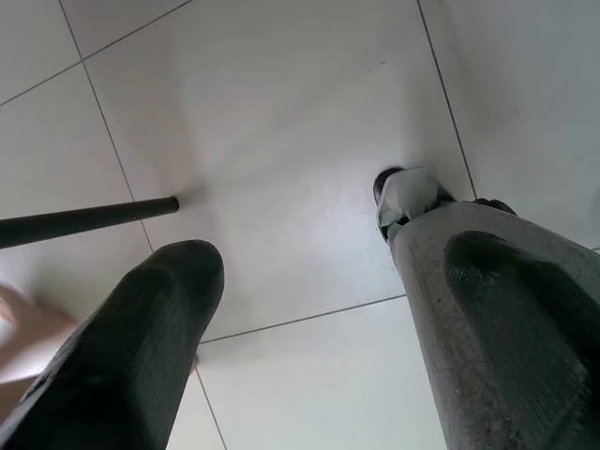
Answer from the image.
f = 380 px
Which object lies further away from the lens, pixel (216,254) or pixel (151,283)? pixel (216,254)
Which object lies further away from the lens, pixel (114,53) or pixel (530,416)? pixel (114,53)
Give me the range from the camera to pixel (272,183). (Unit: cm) 61.5 centimeters
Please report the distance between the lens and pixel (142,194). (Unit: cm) 67.6 centimeters
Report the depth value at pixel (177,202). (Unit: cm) 65.5 centimeters
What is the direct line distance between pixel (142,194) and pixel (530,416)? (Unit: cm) 69.5 centimeters
